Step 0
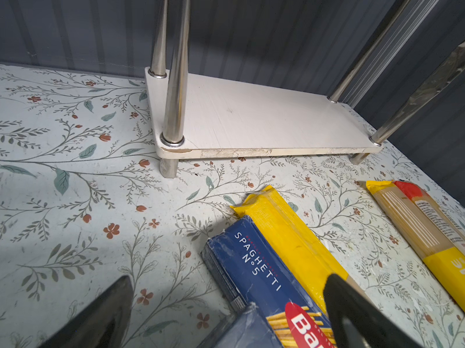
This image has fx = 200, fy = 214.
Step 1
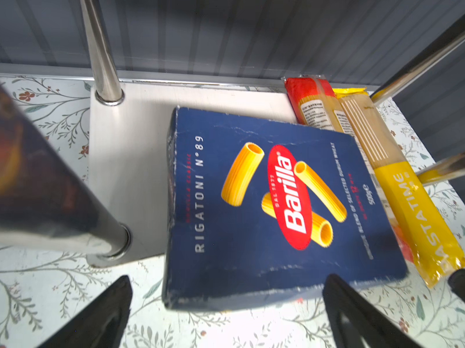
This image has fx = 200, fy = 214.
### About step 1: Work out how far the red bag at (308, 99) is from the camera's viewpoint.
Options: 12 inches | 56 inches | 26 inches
12 inches

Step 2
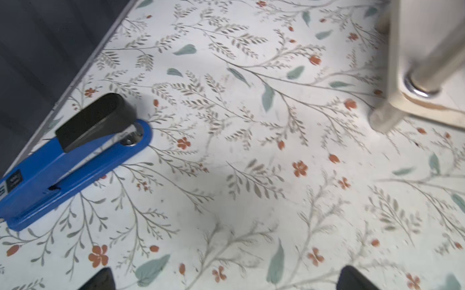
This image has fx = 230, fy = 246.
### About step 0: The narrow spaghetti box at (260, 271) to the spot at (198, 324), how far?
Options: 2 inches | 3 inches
3 inches

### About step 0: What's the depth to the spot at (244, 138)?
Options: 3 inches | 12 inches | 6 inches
12 inches

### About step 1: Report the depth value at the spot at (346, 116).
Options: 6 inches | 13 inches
13 inches

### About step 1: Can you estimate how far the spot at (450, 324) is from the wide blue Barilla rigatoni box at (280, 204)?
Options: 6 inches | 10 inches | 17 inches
17 inches

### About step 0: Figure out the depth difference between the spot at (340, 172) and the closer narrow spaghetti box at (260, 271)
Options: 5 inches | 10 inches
10 inches

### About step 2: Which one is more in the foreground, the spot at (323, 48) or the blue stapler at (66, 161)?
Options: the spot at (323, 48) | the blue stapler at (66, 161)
the blue stapler at (66, 161)

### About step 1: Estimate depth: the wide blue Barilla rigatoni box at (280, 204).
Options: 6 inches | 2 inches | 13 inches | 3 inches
6 inches

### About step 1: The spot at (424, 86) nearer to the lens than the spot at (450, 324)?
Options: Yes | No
No

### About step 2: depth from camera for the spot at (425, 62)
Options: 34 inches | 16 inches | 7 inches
7 inches

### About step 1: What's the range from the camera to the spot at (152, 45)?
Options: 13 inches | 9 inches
13 inches

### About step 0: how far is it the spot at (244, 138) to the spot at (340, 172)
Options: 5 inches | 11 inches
11 inches

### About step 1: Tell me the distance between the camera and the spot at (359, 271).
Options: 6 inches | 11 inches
6 inches

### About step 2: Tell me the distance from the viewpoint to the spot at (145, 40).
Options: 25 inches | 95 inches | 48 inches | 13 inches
13 inches

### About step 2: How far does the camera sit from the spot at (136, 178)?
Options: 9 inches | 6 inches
9 inches

